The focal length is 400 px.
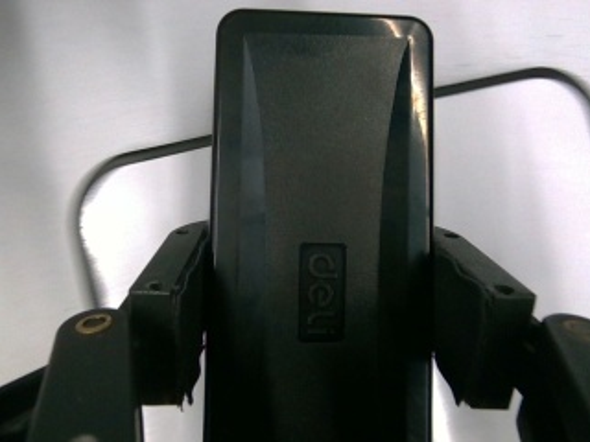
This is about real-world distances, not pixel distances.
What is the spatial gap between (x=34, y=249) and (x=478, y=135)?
0.14m

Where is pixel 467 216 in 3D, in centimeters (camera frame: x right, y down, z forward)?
(5.2, -0.1, 12.5)

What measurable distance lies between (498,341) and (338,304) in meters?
0.03

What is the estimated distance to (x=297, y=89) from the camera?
7.9 centimetres

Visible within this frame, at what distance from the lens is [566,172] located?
13.1 centimetres

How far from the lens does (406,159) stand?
81 mm

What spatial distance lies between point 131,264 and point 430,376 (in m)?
0.08

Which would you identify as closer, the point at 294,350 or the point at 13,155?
the point at 294,350

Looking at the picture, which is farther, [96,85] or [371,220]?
[96,85]

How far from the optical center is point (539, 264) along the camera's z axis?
127 mm

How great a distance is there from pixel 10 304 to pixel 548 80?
176 millimetres

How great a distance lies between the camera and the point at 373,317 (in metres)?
0.08

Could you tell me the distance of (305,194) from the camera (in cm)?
7.9

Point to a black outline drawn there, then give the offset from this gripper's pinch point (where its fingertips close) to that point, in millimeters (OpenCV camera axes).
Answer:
(528, 78), offset (72, -52, 18)

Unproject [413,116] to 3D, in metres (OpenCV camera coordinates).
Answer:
(0.024, -0.021, 0.081)

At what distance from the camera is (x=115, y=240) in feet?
0.36

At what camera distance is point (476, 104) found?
127mm
